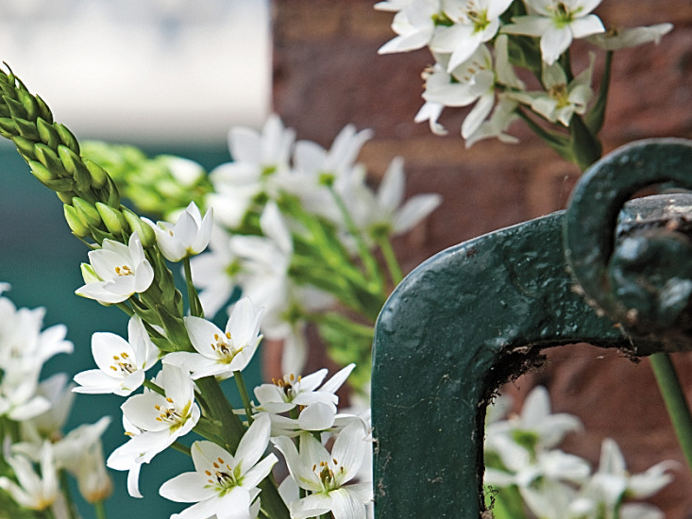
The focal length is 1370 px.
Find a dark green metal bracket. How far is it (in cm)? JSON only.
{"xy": [520, 319], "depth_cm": 33.6}
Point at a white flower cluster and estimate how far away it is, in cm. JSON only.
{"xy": [238, 461], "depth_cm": 35.5}
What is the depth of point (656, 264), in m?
0.300
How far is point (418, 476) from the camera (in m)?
0.343
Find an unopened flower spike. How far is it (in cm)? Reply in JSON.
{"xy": [38, 137], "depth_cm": 35.6}
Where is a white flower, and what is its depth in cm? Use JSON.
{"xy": [155, 422], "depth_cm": 36.2}
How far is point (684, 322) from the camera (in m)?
0.303
